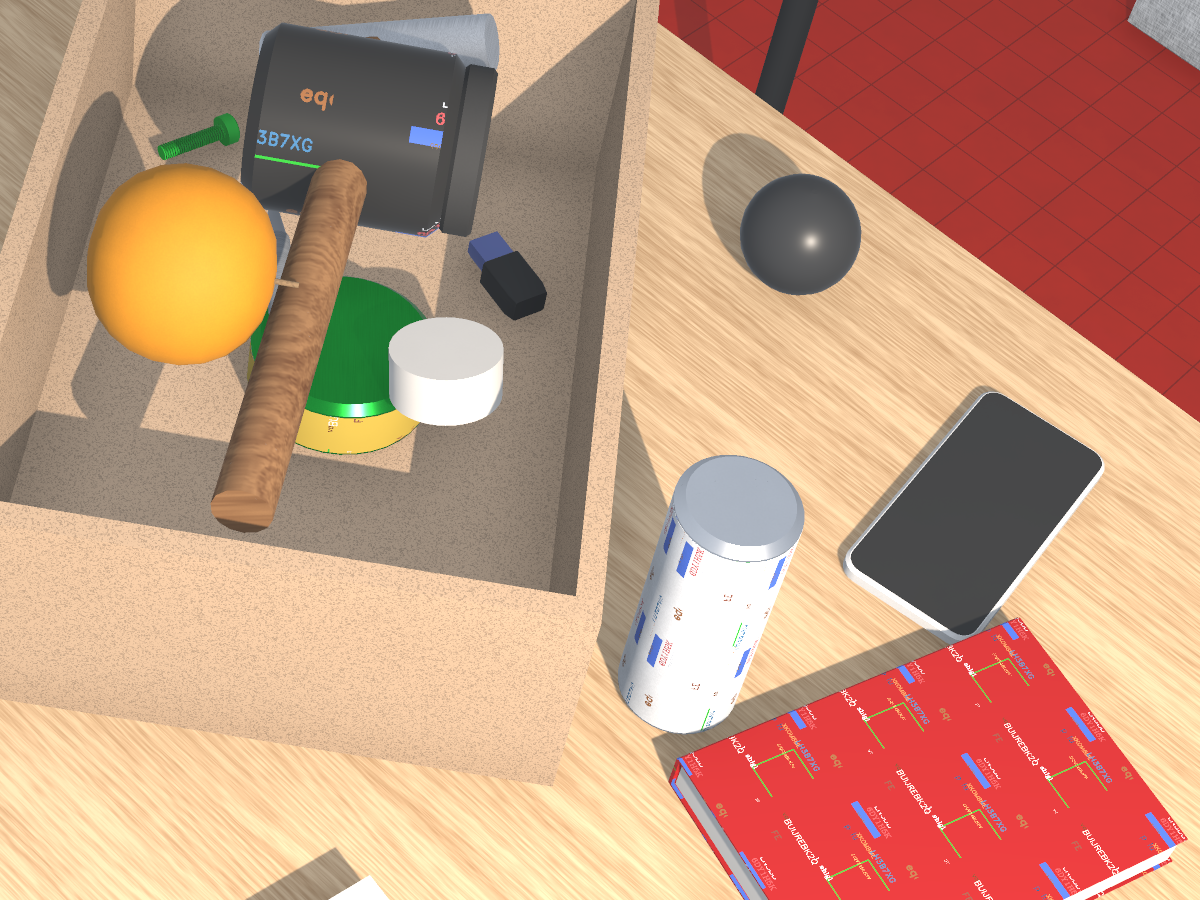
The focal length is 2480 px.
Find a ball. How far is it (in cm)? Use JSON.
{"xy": [800, 234], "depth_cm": 119.6}
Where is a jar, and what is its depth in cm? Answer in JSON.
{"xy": [370, 125], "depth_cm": 109.0}
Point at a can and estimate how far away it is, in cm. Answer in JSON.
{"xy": [709, 592], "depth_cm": 98.1}
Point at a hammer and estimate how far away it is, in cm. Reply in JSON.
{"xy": [315, 294], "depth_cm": 103.7}
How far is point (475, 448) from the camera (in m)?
1.140
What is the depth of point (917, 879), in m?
1.016
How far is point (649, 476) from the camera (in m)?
1.151
